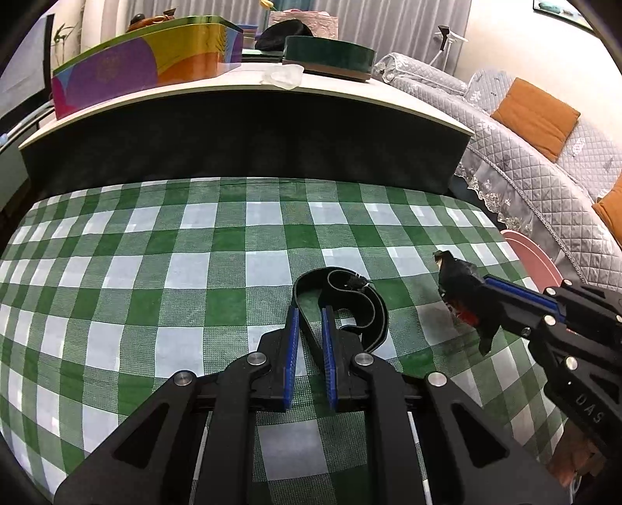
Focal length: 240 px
Of the spot at pixel (206,318) and the spot at pixel (510,215), the one nearer the lens is the spot at pixel (206,318).
The estimated distance from the spot at pixel (312,104) to the spot at pixel (510,215) is 74.8 centimeters.
Of the spot at pixel (298,168) and the spot at pixel (227,288), the one sitting further away is the spot at pixel (298,168).
Measured from the camera, the spot at pixel (507,328) is 8.5 centimeters away.
The distance of the spot at pixel (507,328) from the spot at pixel (206,318) is about 16.7 centimeters.
